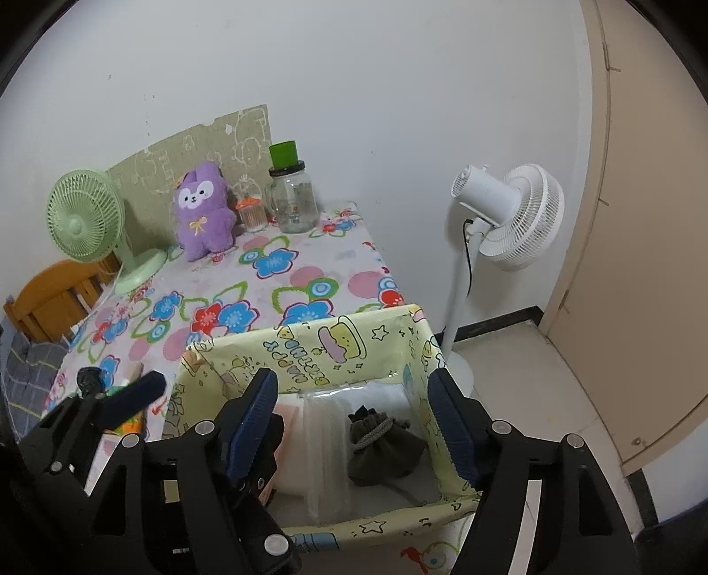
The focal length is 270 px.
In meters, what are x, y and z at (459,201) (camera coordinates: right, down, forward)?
(0.252, -0.239, 0.572)

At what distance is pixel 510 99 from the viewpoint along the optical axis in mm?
511

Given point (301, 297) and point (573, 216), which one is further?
point (573, 216)

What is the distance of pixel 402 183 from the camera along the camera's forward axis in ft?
2.17

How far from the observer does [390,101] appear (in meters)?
0.51

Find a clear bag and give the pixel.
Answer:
(328, 438)

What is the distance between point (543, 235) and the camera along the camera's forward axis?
46.2 cm

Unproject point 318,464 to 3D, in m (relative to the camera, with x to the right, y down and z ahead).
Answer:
(-0.026, 0.127, 0.187)

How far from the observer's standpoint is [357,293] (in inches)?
15.07

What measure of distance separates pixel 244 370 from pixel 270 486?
10.3cm

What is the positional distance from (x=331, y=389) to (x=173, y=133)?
0.67 meters

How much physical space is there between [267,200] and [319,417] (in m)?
0.56

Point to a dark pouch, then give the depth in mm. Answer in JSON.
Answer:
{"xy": [381, 447], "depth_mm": 180}

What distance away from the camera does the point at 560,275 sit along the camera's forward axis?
93.9cm

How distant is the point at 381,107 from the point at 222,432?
0.69 m

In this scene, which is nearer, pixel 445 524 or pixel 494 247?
pixel 445 524

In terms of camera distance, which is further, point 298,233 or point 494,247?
point 494,247

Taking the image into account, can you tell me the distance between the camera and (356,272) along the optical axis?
420mm

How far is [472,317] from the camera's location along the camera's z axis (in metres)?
1.08
